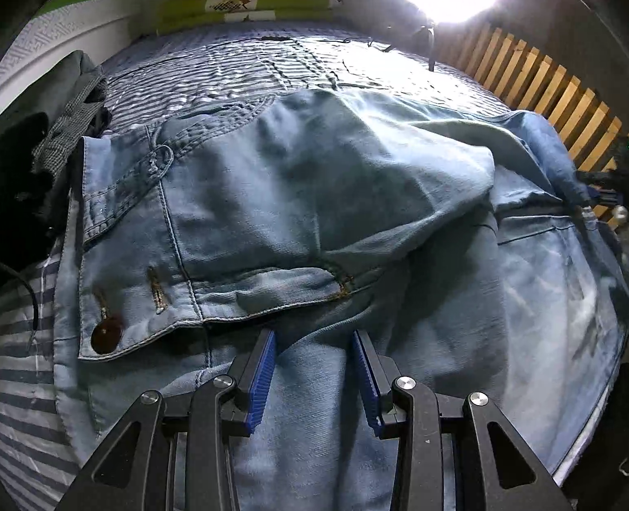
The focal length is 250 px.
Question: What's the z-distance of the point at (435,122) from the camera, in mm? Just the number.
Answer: 250

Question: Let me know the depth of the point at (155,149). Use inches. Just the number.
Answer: 6.5

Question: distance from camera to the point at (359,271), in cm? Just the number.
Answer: 13.9

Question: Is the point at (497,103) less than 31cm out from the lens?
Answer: no

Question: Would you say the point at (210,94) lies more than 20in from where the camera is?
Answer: no

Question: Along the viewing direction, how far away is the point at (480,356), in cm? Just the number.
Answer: 12.0

